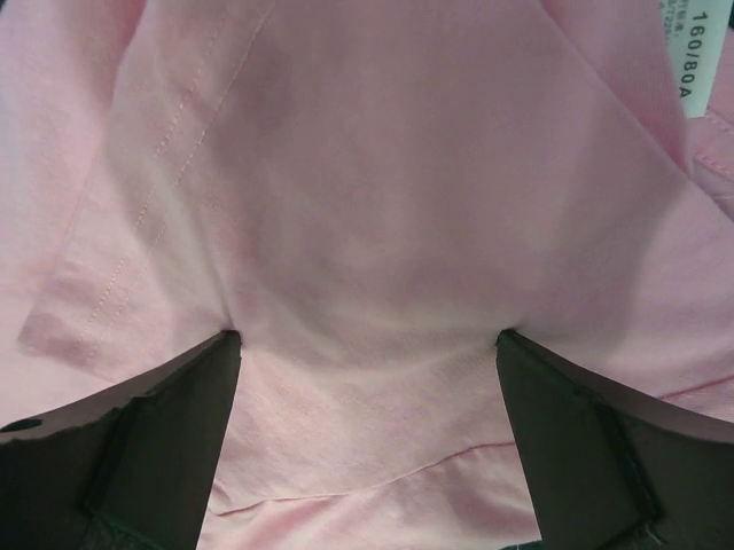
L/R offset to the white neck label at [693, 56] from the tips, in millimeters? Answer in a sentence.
With respect to the gripper tips, the lateral displacement of the white neck label at [693, 56] is 71 mm to the right.
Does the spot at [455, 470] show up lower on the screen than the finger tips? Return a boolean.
True.
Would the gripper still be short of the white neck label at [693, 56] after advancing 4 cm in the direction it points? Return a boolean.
False
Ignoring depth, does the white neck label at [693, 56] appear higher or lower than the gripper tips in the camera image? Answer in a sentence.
The white neck label at [693, 56] is higher in the camera image.
